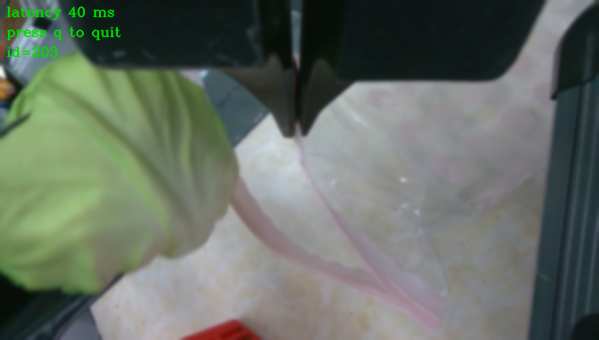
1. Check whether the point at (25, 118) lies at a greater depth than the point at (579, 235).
nope
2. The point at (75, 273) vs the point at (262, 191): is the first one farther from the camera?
nope
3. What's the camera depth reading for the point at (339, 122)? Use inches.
approx. 15 in
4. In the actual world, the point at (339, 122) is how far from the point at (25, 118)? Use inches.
approx. 12 in
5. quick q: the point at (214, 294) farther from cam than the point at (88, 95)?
yep
